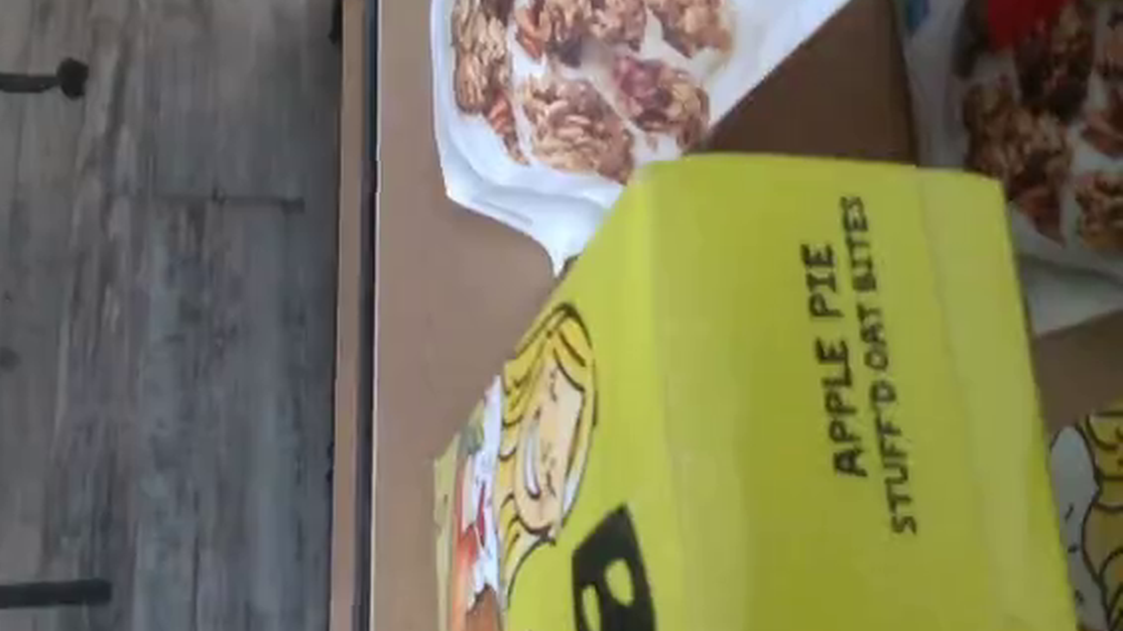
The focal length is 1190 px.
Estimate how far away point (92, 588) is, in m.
0.960
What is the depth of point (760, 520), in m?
0.130
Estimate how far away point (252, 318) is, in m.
1.051
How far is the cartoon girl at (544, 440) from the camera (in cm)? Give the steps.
Actual size ≈ 3.5 cm
Opposite edges: (537, 544), (555, 309)
Size in pixels = √((555 - 537)² + (544 - 309)²) = 236 px
Distance = focal length × actual size / size in pixels = 1190 × 3.5 / 236 = 17.6 cm
